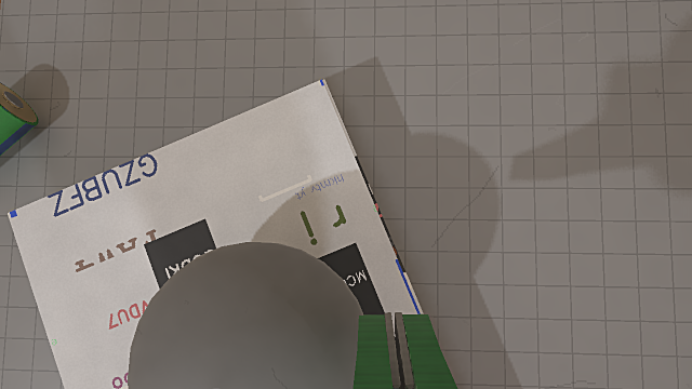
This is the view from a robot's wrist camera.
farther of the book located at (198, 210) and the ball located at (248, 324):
The book
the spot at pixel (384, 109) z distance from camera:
210 millimetres
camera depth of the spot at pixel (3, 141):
205 millimetres
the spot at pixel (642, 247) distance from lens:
197 millimetres
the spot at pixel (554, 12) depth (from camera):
208 millimetres
